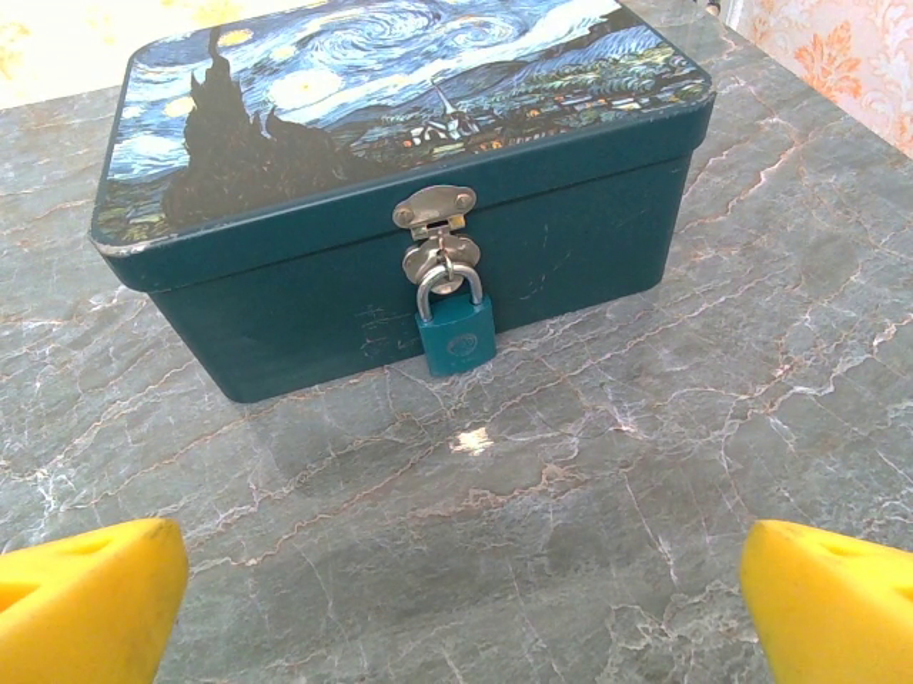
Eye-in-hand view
**Estimate the position of the padlock with respect to the gripper's fingertips: three numbers x, y, z in m, camera axes x forward, y left, z up.**
(0.083, 0.003, 0.039)

